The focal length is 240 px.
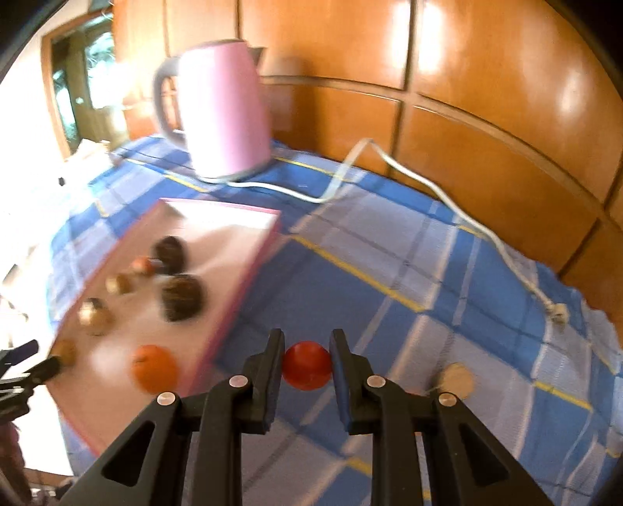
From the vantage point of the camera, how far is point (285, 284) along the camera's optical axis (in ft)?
0.755

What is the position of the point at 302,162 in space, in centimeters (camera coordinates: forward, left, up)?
(38.9, 0.6, 19.1)

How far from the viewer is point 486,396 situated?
6.02 inches

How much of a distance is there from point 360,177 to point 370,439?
35.5cm

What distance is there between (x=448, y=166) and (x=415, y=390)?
0.320 meters

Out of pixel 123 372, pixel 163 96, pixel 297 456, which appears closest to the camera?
pixel 297 456

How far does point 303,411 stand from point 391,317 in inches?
4.56

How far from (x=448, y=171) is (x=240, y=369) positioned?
38.3 cm

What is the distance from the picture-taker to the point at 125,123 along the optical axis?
2.995 ft

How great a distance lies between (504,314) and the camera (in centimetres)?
20.1

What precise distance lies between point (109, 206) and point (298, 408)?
1.631 feet

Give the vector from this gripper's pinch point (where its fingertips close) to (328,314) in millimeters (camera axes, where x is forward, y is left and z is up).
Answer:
(83, -19, -2)

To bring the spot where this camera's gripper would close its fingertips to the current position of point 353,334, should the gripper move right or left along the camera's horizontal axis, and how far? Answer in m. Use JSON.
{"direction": "right", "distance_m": 0.040}

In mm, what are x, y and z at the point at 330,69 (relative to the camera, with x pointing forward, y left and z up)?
(296, -42, 341)

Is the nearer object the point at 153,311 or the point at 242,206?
the point at 153,311

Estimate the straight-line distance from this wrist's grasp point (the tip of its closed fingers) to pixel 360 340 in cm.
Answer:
8.5

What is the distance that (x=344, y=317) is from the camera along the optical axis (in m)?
0.211

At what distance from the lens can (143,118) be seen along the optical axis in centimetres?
75.9

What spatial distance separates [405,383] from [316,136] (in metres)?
0.429

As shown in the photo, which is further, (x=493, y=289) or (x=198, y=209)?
(x=198, y=209)

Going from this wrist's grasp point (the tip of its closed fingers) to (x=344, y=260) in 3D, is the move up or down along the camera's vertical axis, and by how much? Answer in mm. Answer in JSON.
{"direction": "up", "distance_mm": 49}

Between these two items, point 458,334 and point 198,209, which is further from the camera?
point 198,209

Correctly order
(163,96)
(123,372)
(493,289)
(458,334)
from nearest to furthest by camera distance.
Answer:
(123,372)
(458,334)
(493,289)
(163,96)

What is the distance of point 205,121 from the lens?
0.279 m

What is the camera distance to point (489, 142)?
0.748ft

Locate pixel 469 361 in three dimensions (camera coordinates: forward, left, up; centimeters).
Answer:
(17.8, -15.6, -8.5)

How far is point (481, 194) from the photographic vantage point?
11.20 inches
